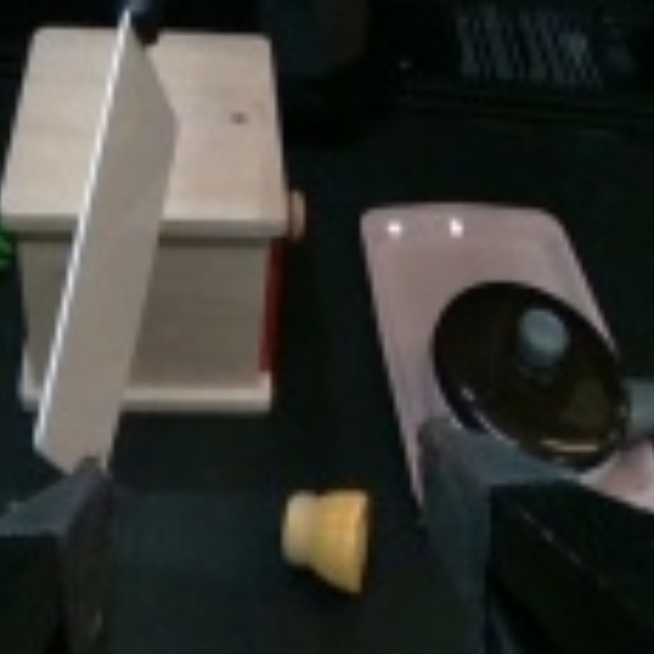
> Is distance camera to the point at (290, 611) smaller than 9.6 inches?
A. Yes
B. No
B.
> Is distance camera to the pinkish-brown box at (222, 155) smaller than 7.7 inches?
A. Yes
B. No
B.
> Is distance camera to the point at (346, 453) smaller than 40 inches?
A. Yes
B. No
A.
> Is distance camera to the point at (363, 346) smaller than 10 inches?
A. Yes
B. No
B.
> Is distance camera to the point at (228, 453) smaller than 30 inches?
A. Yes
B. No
A.
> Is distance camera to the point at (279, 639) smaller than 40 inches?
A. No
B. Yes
B.
